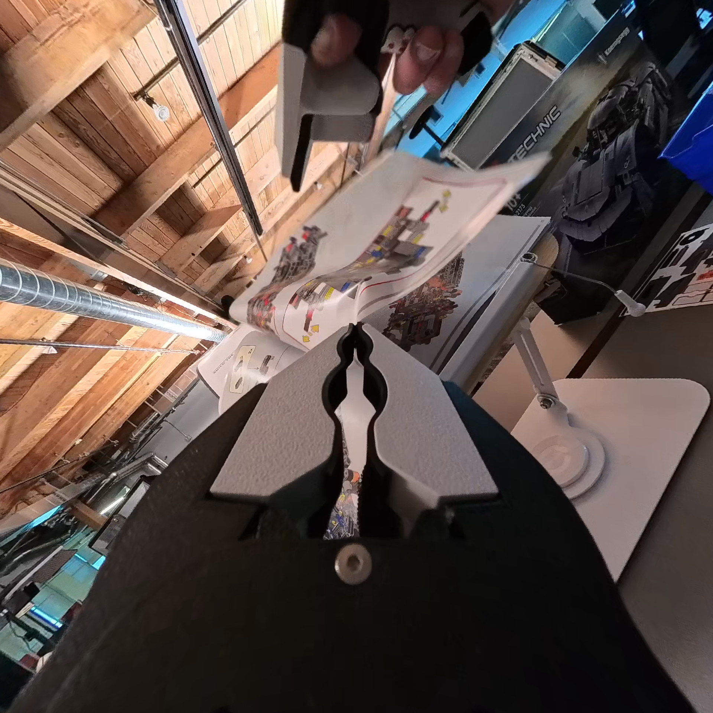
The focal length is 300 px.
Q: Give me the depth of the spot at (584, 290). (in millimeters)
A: 416 millimeters
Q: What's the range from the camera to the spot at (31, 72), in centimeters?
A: 172.5 centimeters
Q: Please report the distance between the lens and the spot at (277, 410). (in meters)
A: 0.084 meters
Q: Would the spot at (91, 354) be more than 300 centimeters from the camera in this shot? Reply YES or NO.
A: YES
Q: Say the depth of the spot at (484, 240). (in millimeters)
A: 309 millimeters
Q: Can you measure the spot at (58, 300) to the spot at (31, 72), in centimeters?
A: 133.7 centimeters
